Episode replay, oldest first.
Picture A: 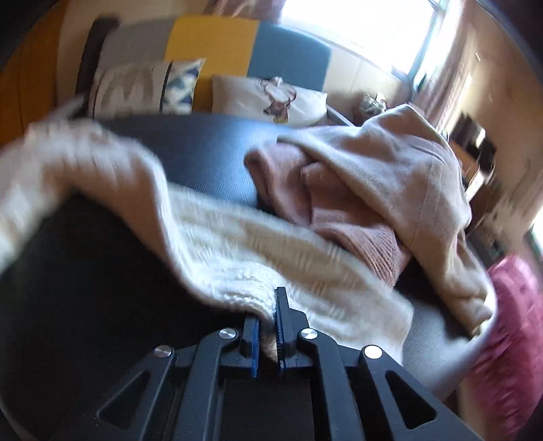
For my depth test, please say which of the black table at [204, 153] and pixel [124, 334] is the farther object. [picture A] The black table at [204, 153].
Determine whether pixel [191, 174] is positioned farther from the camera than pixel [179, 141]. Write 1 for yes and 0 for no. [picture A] 0
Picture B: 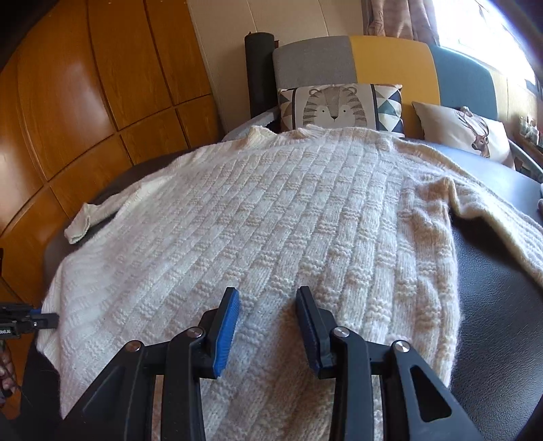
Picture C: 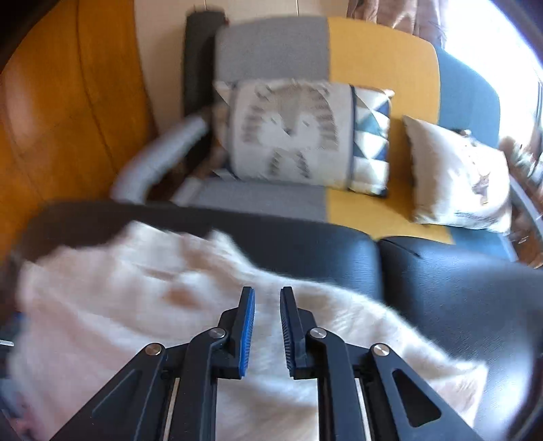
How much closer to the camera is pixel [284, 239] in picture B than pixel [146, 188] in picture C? 0.205 metres.
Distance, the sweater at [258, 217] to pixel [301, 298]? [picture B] 0.106 metres.
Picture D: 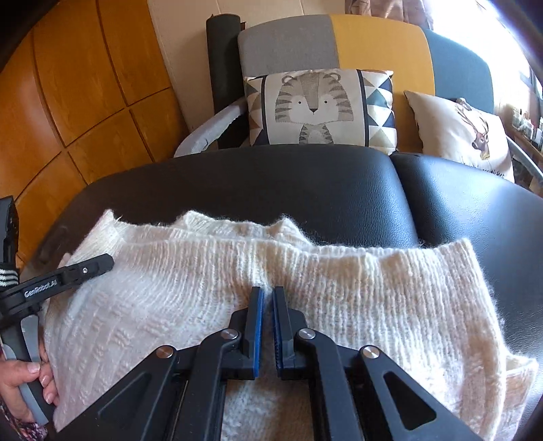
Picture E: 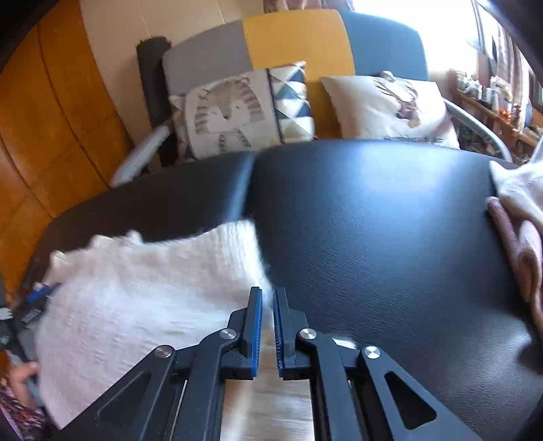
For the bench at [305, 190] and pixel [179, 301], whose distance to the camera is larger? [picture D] The bench at [305, 190].
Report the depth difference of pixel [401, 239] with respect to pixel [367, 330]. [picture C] 0.084 metres.
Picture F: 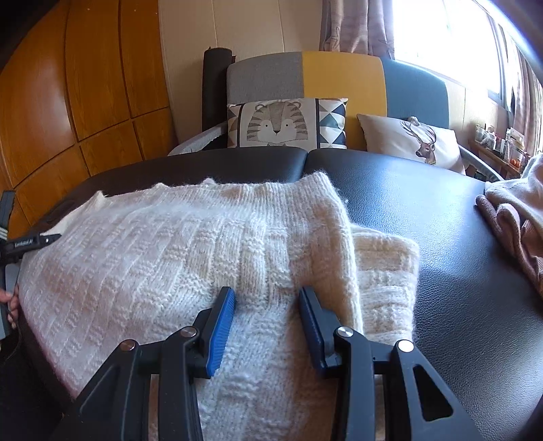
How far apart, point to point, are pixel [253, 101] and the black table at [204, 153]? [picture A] 0.577 metres.
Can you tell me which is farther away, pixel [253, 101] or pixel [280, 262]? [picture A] Pixel [253, 101].
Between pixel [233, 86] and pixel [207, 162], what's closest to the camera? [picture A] Pixel [207, 162].
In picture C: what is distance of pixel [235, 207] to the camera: 0.501 metres.
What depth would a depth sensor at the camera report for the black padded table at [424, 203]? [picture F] 0.224 metres.
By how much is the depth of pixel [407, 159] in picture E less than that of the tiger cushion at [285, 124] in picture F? 0.509 metres.
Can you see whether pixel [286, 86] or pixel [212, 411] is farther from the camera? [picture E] Pixel [286, 86].
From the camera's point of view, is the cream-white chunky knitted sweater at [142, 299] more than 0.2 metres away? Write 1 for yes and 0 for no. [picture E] 0
